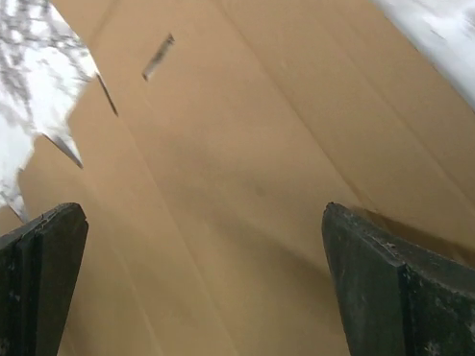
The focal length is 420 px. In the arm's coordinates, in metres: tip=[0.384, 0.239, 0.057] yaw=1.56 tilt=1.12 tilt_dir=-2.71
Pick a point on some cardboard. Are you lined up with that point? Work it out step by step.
Cardboard: pixel (291, 113)
Where the gripper would land if lowered straight down: (268, 207)
Offset right in the picture ≈ 0.014 m
Offset up in the picture ≈ 0.039 m
Picture right, in the arm's axes = (cos(yaw), sin(yaw)) = (cos(1.56), sin(1.56)) = (0.011, 1.000)
Picture up, in the arm's axes = (-sin(yaw), cos(yaw)) = (-1.000, 0.011)
Move = offset right * picture right + offset up * picture up = 0.014 * (0.011, 1.000) + 0.039 * (-1.000, 0.011) = (-0.039, 0.014) m
Target = tip + move = (0.384, 0.239) + (-0.039, 0.014) = (0.345, 0.253) m
Length of the move = sqrt((-0.039)^2 + 0.014^2) = 0.041 m
Lined up (within 0.02 m)? 0.041 >= 0.02, so no
